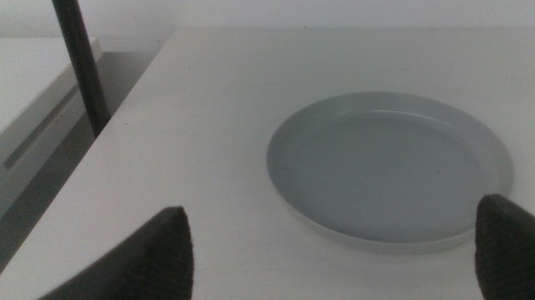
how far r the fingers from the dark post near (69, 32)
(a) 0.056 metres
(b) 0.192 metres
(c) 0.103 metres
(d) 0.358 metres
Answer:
d
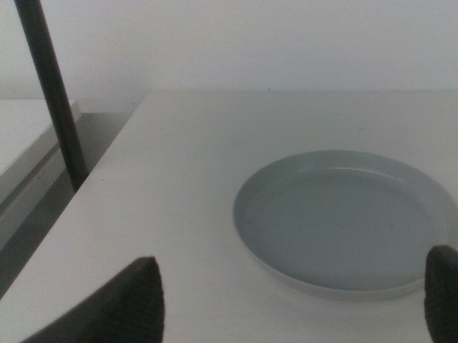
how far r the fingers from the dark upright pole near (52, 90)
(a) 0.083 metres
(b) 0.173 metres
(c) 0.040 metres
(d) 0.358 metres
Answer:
d
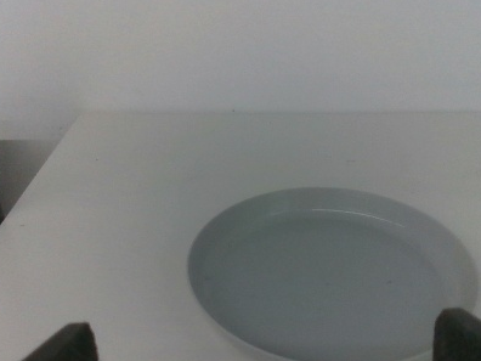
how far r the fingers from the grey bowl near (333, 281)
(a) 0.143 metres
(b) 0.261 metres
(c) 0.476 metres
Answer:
b
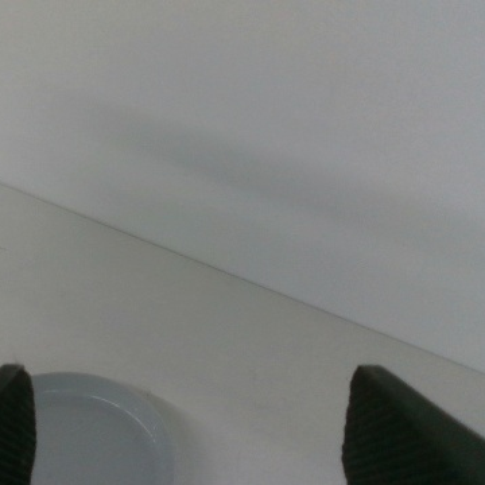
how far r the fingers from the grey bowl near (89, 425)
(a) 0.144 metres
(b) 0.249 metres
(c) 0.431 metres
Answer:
c
